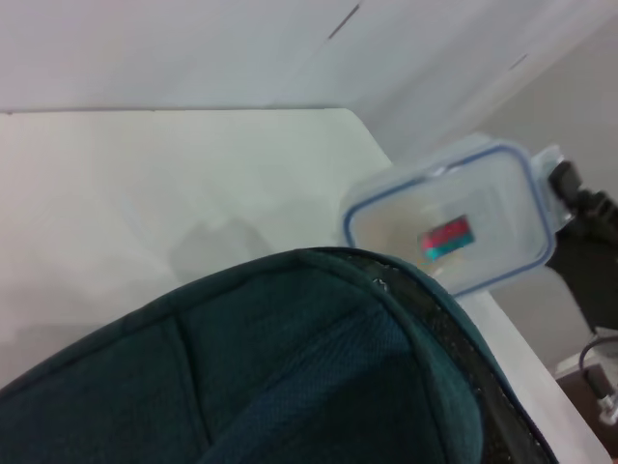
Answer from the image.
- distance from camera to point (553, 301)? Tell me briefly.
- In this image, the depth of point (553, 301) is roughly 1.67 m.
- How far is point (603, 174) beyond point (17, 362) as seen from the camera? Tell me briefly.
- The distance from the camera to point (603, 174) exceeds that to point (17, 362) by 1.20 m.
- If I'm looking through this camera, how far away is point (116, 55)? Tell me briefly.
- The distance from the camera to point (116, 55) is 0.42 m.
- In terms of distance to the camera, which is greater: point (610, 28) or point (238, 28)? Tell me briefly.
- From the camera's viewpoint, the farther of point (610, 28) and point (238, 28) is point (610, 28).
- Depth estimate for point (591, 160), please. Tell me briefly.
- Point (591, 160) has a depth from the camera of 1.52 m.
